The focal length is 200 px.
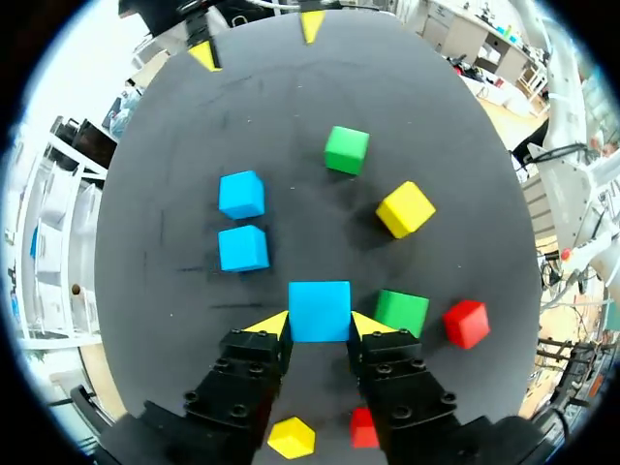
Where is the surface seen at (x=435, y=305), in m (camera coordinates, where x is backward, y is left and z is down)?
(-0.153, -0.103, 0.061)

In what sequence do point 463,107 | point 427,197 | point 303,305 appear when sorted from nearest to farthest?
1. point 303,305
2. point 427,197
3. point 463,107

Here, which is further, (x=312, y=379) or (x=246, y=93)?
(x=246, y=93)

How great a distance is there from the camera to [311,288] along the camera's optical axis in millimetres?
102

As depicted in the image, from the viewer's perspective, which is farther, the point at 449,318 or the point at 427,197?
the point at 427,197

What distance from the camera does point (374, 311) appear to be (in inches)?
6.16

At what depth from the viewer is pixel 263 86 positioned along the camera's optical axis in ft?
0.71

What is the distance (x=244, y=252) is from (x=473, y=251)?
0.21 m

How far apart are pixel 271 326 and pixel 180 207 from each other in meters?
0.18

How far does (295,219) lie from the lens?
0.17 meters

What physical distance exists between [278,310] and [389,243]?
11.0cm

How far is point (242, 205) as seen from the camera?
151 mm

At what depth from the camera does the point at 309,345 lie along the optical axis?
0.502 feet

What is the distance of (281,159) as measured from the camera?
188 mm

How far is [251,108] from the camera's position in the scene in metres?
0.21

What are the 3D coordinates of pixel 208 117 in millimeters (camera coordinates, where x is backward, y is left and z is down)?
(-210, 148, -160)

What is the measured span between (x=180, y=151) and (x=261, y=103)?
4.75 inches

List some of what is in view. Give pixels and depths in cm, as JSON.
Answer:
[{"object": "bright blue cube", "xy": [319, 311], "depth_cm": 9.9}]
